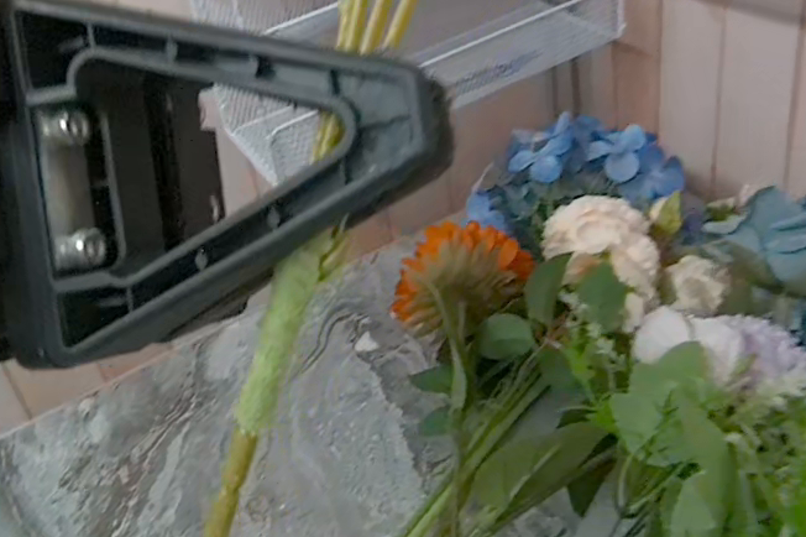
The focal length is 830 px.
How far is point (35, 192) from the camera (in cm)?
15.4
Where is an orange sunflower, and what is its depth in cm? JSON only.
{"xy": [466, 267], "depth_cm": 58.1}
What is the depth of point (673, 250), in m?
0.595
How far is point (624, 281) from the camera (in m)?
0.544
